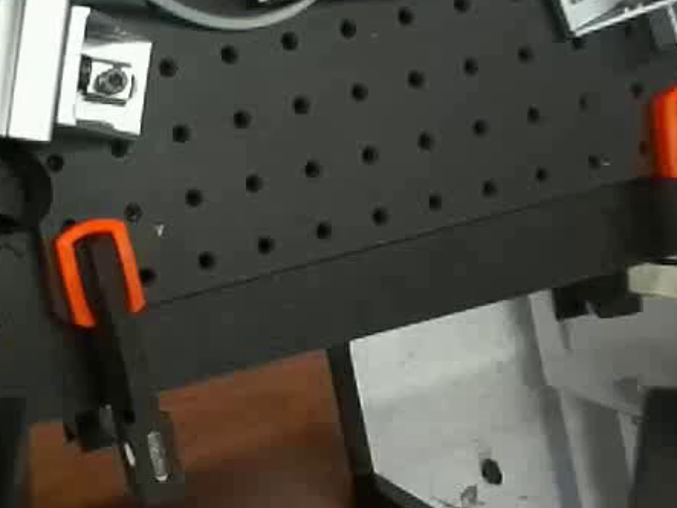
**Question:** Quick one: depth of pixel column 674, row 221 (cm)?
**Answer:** 53.4

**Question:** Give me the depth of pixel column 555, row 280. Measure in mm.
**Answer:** 530

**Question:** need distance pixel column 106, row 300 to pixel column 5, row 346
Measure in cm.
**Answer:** 4.8

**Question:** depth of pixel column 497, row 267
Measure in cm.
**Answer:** 51.7

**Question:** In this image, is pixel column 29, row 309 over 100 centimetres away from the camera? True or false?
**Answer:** False.

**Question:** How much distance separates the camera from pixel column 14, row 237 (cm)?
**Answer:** 43.1

